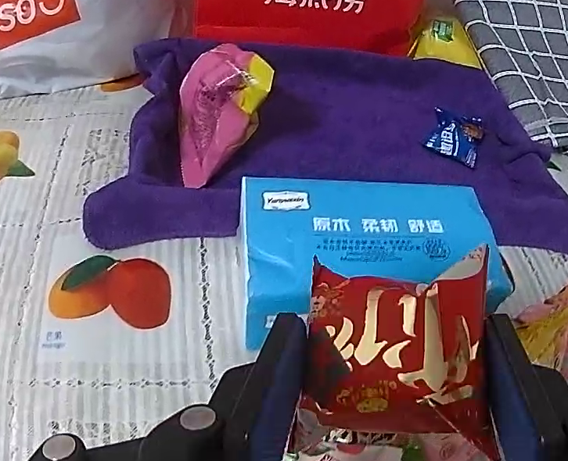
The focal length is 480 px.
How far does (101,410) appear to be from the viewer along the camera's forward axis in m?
0.244

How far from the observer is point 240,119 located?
348 mm

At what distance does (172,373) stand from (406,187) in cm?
18.4

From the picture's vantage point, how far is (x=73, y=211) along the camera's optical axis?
0.330m

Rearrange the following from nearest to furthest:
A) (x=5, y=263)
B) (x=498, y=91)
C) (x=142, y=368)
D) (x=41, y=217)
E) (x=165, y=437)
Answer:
(x=165, y=437), (x=142, y=368), (x=5, y=263), (x=41, y=217), (x=498, y=91)

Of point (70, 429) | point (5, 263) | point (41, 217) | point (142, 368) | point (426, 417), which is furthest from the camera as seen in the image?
point (41, 217)

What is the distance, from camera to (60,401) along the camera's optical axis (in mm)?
243

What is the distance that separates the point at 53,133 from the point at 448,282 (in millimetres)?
379

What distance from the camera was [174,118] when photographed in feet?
1.236

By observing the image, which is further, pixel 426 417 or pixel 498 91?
pixel 498 91

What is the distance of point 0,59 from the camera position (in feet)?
1.204

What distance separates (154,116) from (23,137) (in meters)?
0.137

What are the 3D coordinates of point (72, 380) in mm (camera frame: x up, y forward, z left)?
(-86, 252, 126)

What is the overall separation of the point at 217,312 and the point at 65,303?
100 mm

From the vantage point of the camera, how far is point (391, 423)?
0.326 feet

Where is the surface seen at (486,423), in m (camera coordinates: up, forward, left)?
(-0.043, 0.092, -0.042)

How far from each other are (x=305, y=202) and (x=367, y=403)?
0.187m

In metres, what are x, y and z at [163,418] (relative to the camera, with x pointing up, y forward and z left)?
(-0.102, 0.246, 0.070)

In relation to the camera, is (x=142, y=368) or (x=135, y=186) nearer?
(x=142, y=368)

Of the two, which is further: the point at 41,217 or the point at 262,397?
the point at 41,217

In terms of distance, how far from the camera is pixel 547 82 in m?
0.465

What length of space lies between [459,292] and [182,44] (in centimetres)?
40.0

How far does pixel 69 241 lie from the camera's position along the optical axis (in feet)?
1.026
